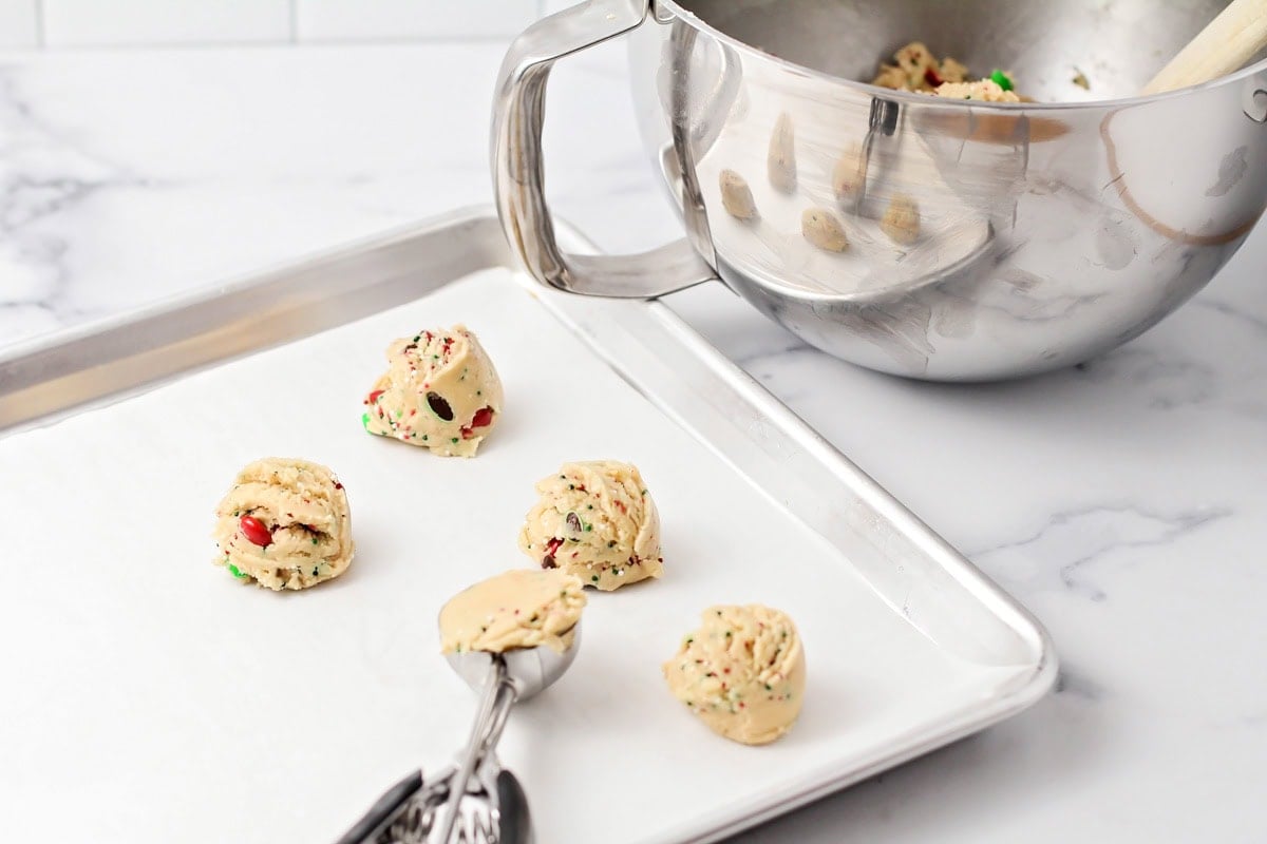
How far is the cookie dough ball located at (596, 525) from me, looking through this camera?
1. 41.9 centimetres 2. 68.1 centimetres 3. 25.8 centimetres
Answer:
2
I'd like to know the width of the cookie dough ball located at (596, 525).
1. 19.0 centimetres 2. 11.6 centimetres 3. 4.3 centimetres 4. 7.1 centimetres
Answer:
3
